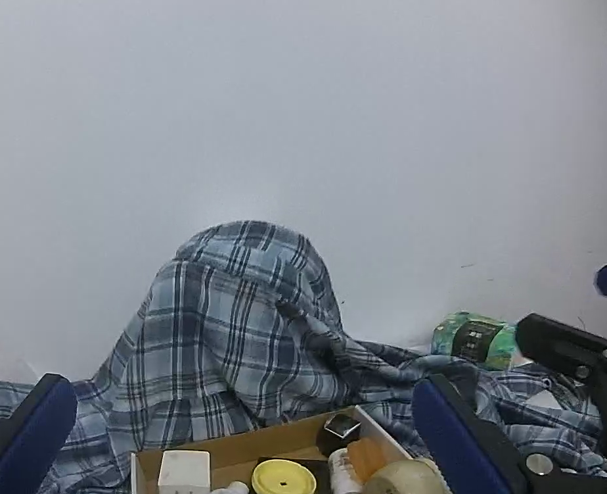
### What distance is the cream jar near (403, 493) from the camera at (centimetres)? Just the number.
25.4

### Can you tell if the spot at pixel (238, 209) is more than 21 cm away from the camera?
yes

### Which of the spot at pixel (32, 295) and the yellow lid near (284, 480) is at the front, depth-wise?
yellow lid near (284, 480)

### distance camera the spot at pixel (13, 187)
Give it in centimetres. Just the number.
36.9

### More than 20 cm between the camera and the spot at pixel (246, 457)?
yes

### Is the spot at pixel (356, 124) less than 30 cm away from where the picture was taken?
no

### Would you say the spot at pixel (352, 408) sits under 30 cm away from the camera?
no

